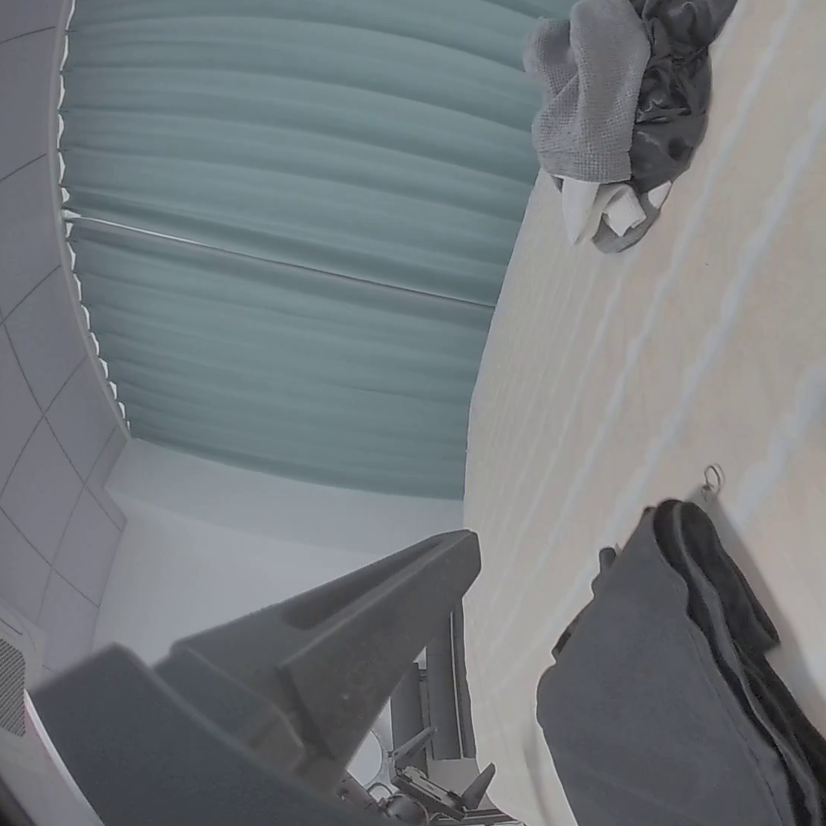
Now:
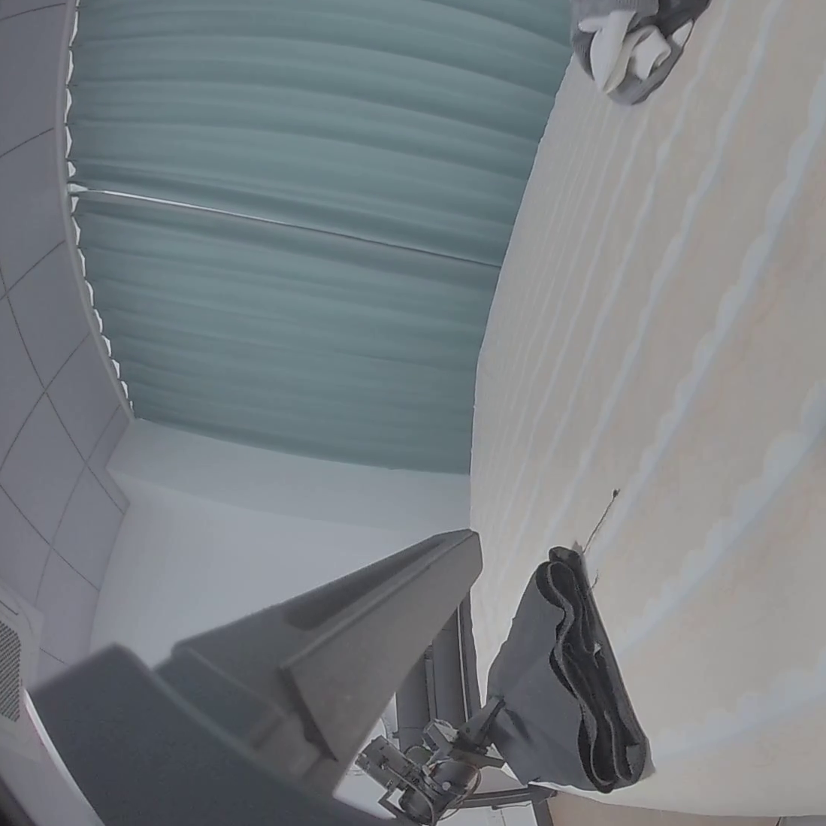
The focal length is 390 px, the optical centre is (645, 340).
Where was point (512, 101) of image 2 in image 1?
[503, 142]
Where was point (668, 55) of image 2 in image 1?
[643, 220]
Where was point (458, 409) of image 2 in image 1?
[445, 438]
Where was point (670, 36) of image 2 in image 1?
[645, 197]
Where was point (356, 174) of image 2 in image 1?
[343, 211]
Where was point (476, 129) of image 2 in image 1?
[464, 169]
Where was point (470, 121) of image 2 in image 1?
[458, 161]
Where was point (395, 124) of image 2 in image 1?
[382, 162]
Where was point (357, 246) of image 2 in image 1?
[344, 282]
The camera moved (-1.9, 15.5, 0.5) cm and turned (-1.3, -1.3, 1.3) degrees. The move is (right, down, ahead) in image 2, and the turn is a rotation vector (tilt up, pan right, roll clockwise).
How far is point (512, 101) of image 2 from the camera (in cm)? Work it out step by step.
Match in image 1: (503, 142)
Lens distortion: too large to triangulate
Estimated depth ~ 133.5 cm
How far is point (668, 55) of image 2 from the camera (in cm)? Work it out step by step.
Match in image 1: (643, 220)
Lens distortion: too large to triangulate
Estimated depth ~ 31.0 cm
